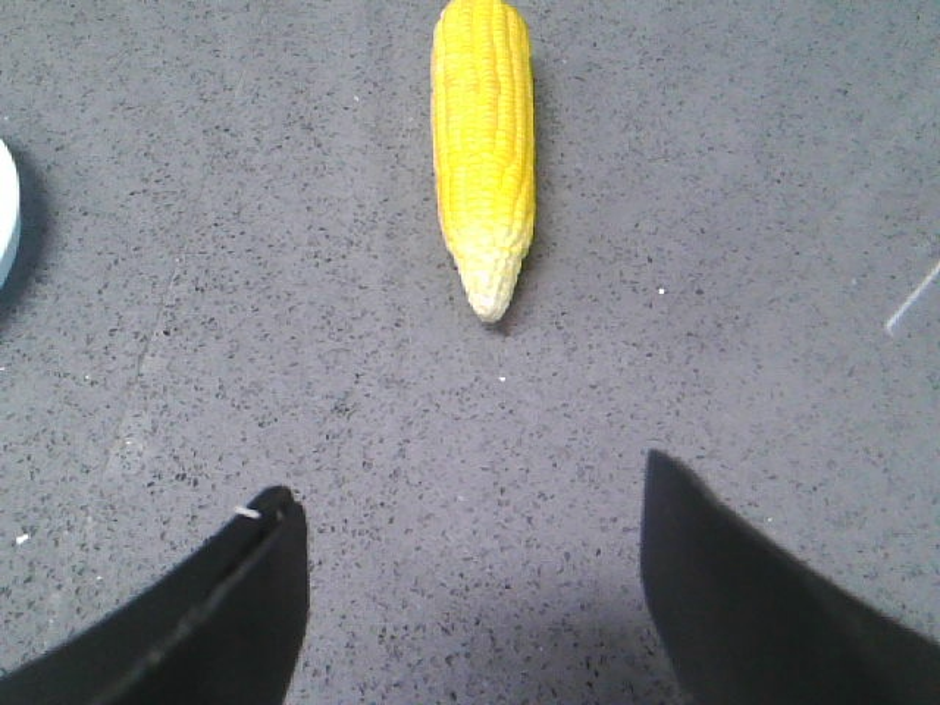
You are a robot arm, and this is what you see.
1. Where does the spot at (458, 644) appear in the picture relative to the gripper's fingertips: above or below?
below
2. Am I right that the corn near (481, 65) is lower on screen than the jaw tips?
no
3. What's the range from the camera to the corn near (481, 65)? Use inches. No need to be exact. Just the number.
13
